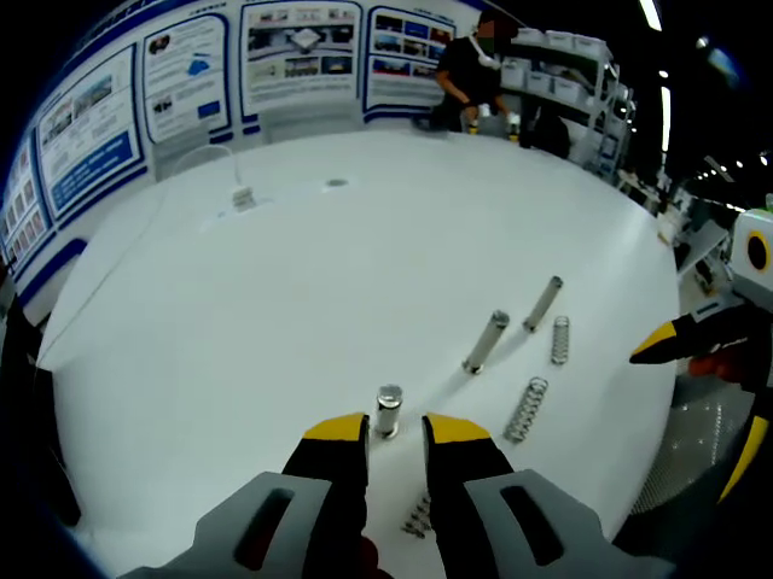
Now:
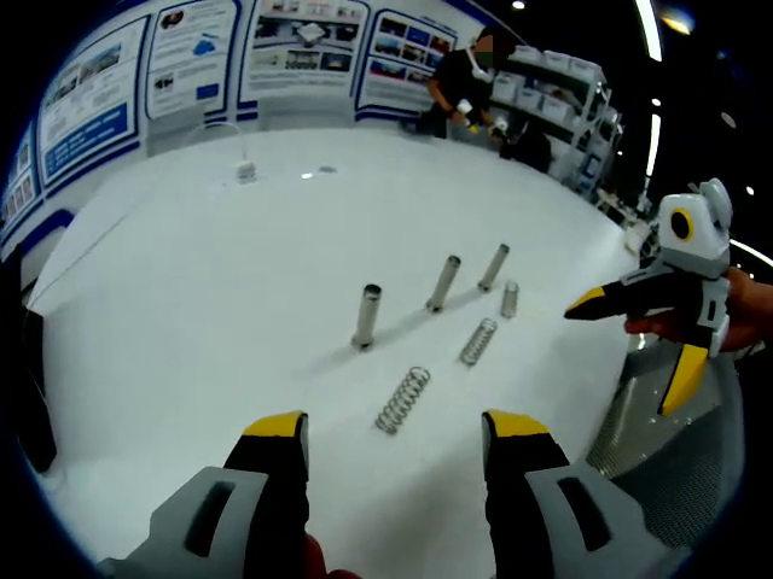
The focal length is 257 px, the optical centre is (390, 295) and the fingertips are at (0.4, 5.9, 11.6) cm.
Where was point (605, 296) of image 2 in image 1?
[676, 335]
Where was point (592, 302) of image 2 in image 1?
[661, 343]
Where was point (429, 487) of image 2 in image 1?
out of view
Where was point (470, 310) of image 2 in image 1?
[515, 361]
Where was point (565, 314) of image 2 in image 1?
[631, 358]
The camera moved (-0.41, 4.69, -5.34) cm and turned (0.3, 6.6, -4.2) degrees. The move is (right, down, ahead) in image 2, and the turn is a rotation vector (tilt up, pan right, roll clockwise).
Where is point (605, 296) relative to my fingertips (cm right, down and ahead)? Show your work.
Match in image 1: (676, 335)
Lens distortion: too large to triangulate
Depth ≈ 17.7 cm
Right of the camera ≈ 20.1 cm
Down from the camera ≈ 0.1 cm
Offset = (right, down, depth) - fingertips = (20.1, 0.1, 17.7) - (0.4, 5.9, 11.6) = (19.7, -5.8, 6.1) cm
Between the fingers? no
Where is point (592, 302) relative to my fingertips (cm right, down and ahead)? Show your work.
Match in image 1: (661, 343)
Lens distortion: too large to triangulate
Depth ≈ 18.8 cm
Right of the camera ≈ 19.1 cm
Down from the camera ≈ 0.7 cm
Offset = (right, down, depth) - fingertips = (19.1, 0.7, 18.8) - (0.4, 5.9, 11.6) = (18.7, -5.2, 7.2) cm
Between the fingers? no
